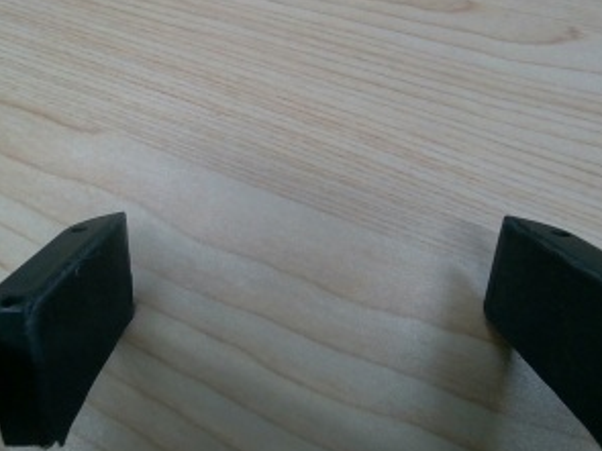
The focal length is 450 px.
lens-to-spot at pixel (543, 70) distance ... 14.2 cm.
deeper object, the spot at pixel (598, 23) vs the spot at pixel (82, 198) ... The spot at pixel (598, 23).
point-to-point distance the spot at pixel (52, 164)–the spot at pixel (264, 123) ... 5.9 cm.
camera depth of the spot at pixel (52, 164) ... 11.5 cm.
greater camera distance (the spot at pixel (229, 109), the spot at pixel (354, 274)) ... The spot at pixel (229, 109).
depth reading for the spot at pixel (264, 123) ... 12.6 cm.
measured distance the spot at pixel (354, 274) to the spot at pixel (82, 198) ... 7.2 cm.
